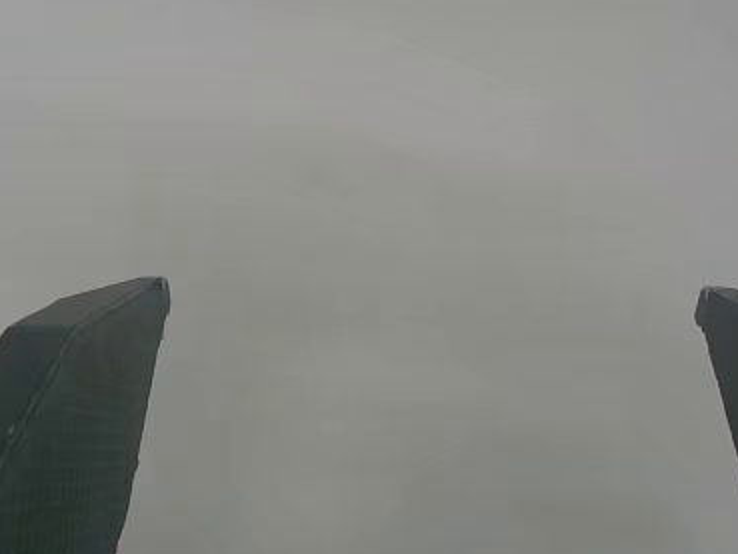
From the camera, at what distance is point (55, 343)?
2.80 inches

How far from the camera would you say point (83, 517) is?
73 mm

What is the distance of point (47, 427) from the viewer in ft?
0.216

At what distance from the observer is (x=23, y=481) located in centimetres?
6.2

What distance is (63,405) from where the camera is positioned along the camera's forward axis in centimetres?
6.9
